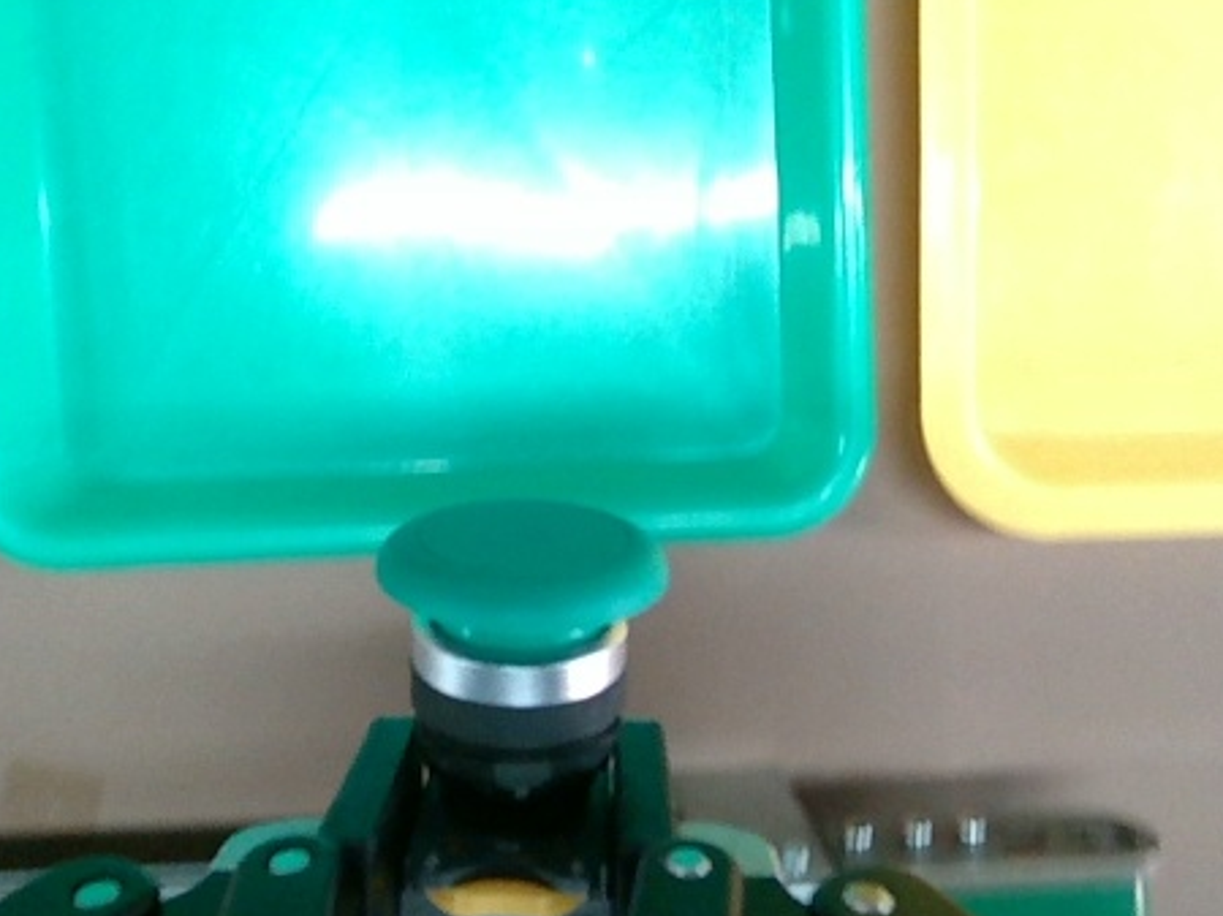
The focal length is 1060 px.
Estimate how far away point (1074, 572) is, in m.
0.316
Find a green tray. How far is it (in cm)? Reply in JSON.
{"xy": [395, 142], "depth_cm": 29.9}
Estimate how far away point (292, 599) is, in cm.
31.1
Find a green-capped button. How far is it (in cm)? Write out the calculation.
Pixel: (509, 577)
Endpoints: (379, 581), (667, 581)
Span in the image = 667 - 379 = 288 px
True span ≈ 3.8 cm
Depth = focal length × true span / span in the image = 1060 × 3.8 / 288 = 14.0 cm
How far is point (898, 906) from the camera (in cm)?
10.6
